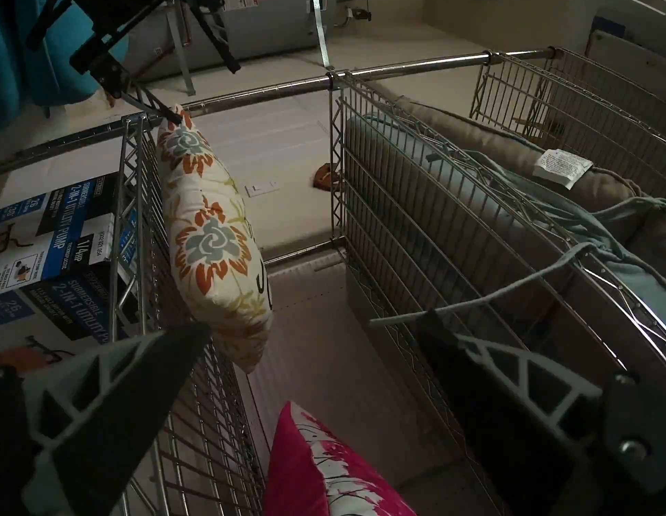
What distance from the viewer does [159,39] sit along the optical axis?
1578 millimetres

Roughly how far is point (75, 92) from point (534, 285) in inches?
22.23

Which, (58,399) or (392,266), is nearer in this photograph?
(58,399)

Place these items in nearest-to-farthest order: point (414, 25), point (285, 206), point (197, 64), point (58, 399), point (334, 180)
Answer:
point (58, 399), point (334, 180), point (285, 206), point (197, 64), point (414, 25)

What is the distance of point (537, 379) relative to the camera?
74 mm

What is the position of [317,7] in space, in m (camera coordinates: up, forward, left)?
(1.489, 1.786, 0.082)

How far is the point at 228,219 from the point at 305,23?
207.5cm

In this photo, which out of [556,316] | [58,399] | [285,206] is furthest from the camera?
[285,206]

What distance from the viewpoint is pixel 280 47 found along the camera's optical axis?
2.021 m

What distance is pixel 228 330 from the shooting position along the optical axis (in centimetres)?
40.8

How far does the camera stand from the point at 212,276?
0.312 m

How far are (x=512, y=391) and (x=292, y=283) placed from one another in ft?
3.118

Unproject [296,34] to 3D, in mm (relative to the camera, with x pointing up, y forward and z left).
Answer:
(1423, 1952, 224)

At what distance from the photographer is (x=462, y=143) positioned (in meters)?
0.504

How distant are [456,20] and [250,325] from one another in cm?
296.9

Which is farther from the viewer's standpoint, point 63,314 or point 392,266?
point 392,266

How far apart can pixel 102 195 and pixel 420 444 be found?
0.752 metres

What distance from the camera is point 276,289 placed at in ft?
3.267

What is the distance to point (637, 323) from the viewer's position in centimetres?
22.8

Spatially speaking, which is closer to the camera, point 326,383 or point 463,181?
point 463,181

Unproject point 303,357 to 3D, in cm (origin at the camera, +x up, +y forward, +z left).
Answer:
(-25.3, 84.7, 7.3)

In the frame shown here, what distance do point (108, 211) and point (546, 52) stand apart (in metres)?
0.982

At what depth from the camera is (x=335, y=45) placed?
7.235 feet
